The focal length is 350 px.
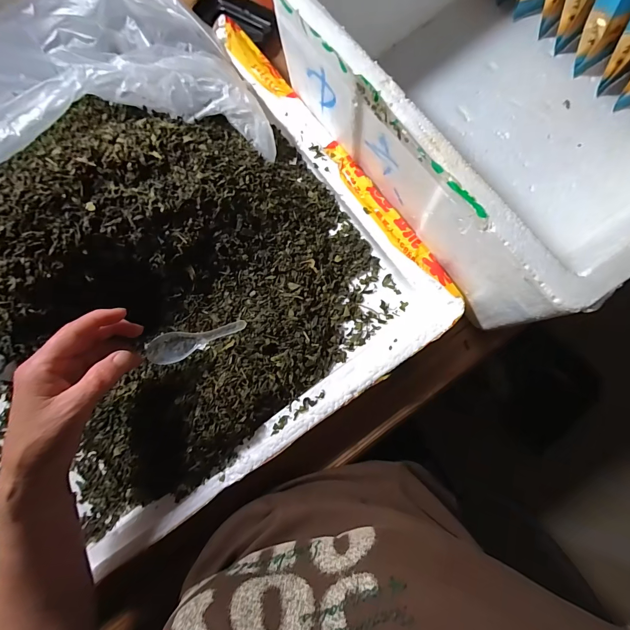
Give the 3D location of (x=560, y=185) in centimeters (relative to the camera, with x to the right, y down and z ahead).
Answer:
(27.5, -14.5, 38.7)

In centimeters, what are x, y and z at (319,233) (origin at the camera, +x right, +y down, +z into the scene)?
(0.5, -9.2, 39.0)

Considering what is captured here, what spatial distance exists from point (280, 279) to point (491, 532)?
671 mm

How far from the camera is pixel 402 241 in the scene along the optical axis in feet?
1.19

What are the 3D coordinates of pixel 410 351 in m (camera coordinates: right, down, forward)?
(0.096, 0.036, 0.348)

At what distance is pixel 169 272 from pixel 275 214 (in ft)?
0.42

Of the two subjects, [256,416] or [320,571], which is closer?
[320,571]

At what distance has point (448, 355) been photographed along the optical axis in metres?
0.40

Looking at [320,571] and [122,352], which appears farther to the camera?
[122,352]

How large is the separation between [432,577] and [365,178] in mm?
354

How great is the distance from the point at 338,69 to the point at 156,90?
0.20 m

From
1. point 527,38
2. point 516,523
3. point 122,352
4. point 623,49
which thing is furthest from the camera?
point 516,523

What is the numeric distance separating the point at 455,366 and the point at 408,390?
60 millimetres

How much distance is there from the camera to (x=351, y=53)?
27.4cm

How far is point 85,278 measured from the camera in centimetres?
32.7

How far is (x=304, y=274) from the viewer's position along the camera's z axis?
38.0cm

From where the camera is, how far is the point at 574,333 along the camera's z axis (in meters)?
0.66

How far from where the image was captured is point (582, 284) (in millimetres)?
236

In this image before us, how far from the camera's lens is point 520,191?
38.8 centimetres

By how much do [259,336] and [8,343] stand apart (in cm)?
25.5

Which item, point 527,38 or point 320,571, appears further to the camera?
point 527,38

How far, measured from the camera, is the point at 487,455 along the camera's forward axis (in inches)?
28.55

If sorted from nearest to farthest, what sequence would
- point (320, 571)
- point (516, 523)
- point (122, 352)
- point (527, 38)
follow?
1. point (320, 571)
2. point (122, 352)
3. point (527, 38)
4. point (516, 523)
